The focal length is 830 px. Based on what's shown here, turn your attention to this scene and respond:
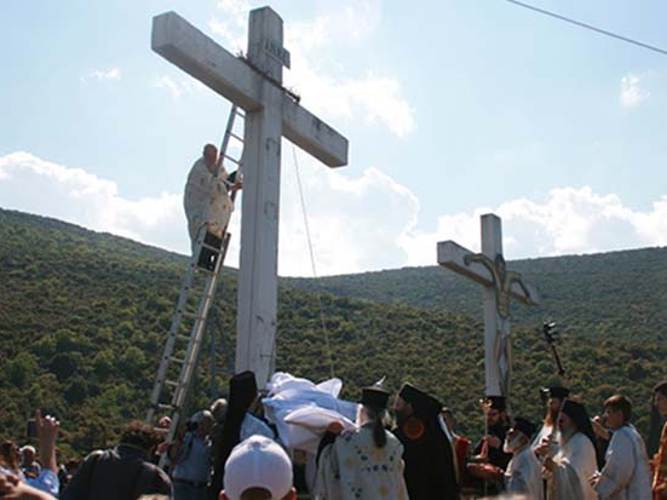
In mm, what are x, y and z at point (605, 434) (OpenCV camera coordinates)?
(2483, 1678, 7613)

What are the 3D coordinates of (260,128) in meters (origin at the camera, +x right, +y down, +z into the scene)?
(-0.65, -1.09, 7.44)

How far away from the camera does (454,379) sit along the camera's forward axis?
24.8m

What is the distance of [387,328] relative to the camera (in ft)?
106

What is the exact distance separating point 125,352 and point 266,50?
20.8 m

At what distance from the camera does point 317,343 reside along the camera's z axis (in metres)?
26.0

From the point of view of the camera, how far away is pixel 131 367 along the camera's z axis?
85.5 ft

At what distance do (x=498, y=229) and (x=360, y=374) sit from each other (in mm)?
13580

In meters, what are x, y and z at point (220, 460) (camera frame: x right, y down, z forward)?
(-0.74, 1.38, 5.41)

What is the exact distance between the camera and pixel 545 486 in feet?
22.5

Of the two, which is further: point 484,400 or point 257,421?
point 484,400

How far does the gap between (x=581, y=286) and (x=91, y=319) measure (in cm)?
2606

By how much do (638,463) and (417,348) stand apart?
23.9 m

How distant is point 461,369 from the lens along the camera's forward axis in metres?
26.1

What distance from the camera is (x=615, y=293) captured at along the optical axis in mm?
43063

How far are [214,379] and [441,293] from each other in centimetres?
3777

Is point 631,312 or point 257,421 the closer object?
point 257,421

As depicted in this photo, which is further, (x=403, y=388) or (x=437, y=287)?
(x=437, y=287)

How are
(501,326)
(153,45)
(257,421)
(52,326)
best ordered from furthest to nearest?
1. (52,326)
2. (501,326)
3. (153,45)
4. (257,421)

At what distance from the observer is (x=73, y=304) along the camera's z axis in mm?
32768

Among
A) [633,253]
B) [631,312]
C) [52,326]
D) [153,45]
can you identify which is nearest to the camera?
[153,45]

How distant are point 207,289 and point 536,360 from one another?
21.4 metres

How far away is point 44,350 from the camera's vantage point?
27.8 meters
